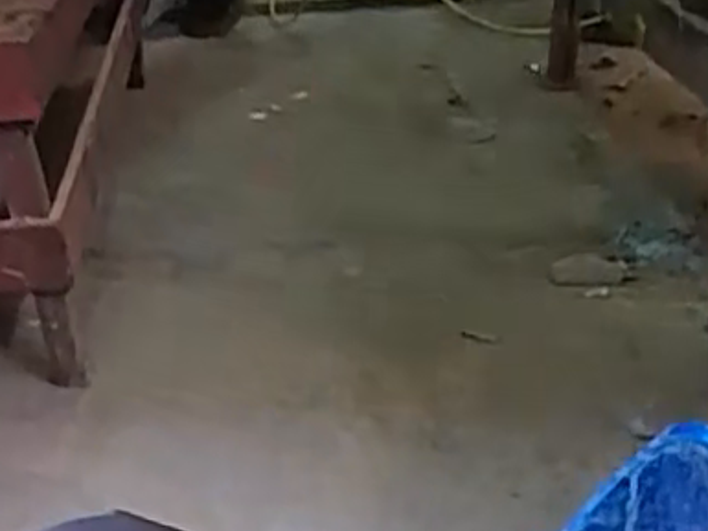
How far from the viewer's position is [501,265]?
155.7 centimetres

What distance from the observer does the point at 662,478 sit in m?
0.74

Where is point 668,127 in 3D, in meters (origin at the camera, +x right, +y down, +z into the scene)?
(0.517, -0.227, 1.833)

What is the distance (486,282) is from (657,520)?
85.0 centimetres

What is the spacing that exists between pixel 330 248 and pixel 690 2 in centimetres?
58.2

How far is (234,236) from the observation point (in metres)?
1.56

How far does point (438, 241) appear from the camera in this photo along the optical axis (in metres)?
1.61

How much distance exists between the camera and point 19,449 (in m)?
1.18

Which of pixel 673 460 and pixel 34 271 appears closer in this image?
pixel 673 460

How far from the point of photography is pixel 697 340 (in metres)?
1.34

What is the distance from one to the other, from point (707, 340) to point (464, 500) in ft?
1.37

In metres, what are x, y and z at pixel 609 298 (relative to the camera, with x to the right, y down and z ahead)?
(0.329, 0.042, 1.439)

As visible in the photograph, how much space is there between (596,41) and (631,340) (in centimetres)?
88.0

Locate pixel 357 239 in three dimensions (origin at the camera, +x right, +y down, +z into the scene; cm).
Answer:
(0.5, -3.7, 156.6)

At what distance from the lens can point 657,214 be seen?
165.7 centimetres

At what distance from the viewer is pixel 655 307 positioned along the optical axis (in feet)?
4.59

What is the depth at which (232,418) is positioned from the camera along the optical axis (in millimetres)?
1190

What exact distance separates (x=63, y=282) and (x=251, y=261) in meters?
0.39

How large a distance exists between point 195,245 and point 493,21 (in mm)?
1038
